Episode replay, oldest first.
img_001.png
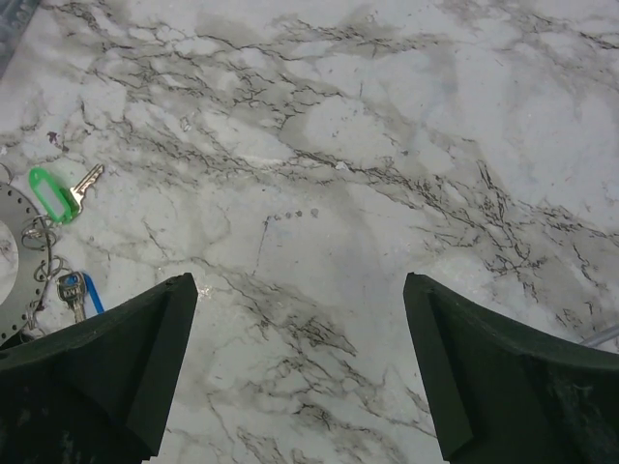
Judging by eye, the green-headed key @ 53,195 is 29.8 centimeters from the camera.
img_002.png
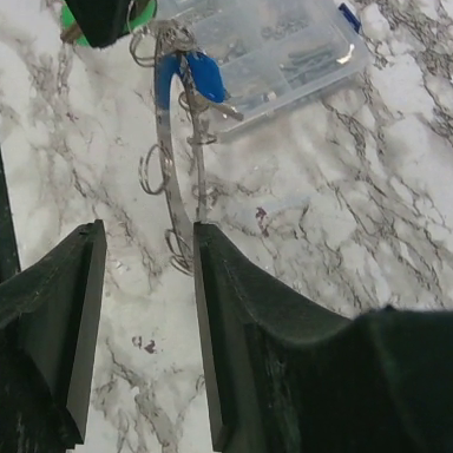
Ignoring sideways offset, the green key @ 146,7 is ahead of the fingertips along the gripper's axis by 8.8 centimeters.
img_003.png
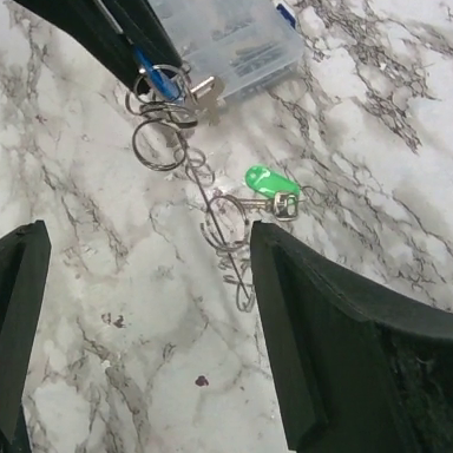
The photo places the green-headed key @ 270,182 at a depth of 40.0 centimeters.
